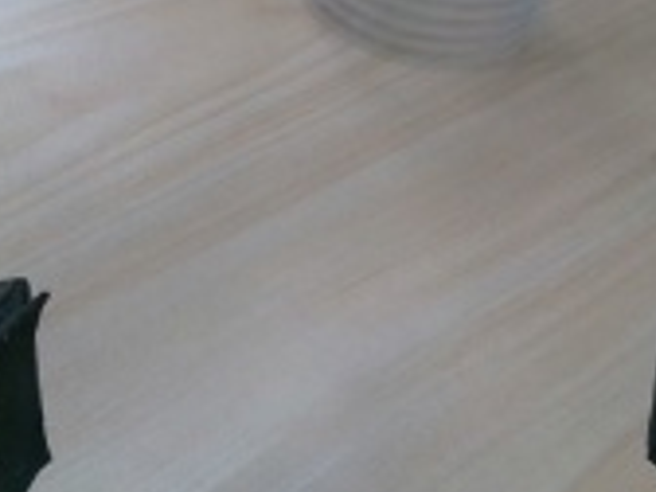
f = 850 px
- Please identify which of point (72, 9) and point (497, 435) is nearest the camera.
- point (497, 435)
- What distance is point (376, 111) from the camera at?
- 217 mm
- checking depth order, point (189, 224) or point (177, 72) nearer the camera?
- point (189, 224)
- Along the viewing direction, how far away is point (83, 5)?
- 221 mm
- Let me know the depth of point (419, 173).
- 206 mm
